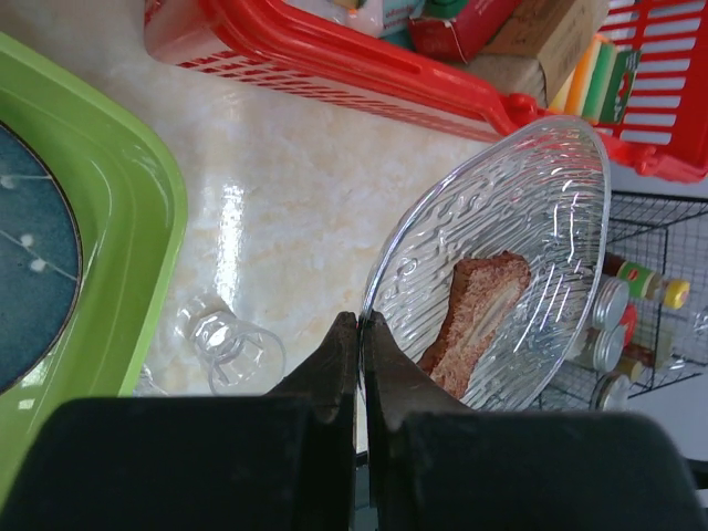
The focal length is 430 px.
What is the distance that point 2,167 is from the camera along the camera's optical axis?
0.843 feet

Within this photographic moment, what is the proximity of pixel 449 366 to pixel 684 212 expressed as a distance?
0.48 meters

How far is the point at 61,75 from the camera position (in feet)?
0.72

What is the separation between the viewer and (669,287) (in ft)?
1.52

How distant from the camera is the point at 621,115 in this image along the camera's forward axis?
413 mm

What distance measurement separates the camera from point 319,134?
406mm

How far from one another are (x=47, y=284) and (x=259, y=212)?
0.552 ft

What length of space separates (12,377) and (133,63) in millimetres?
226

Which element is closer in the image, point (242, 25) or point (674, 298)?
point (242, 25)

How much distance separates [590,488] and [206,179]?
362 millimetres

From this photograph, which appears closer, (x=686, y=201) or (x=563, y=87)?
(x=563, y=87)

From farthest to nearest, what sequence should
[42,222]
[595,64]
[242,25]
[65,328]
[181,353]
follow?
[595,64]
[181,353]
[65,328]
[42,222]
[242,25]

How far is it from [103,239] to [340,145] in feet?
0.73

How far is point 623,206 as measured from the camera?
543 millimetres

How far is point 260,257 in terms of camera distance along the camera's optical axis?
0.40m

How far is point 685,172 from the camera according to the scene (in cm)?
34.2

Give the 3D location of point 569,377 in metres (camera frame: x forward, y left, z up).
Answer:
(0.592, -0.289, -0.154)

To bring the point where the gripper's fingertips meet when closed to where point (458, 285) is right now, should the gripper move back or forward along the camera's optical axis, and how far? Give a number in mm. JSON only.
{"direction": "forward", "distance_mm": 24}

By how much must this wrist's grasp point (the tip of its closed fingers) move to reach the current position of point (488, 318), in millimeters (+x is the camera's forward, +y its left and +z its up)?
(35, -54, -3)

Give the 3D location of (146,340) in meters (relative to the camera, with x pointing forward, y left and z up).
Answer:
(0.273, 0.135, -0.047)

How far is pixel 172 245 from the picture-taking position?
0.882ft

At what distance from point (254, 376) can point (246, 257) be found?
121 millimetres

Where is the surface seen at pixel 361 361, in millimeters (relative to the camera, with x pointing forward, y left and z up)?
(103, 0, -23)

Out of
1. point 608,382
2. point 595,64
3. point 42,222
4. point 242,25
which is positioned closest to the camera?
point 242,25

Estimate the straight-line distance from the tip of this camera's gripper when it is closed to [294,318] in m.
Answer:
0.30

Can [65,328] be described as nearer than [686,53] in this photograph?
Yes

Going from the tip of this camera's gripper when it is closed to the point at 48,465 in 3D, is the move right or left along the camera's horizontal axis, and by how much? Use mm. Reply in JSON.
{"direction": "left", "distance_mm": 24}
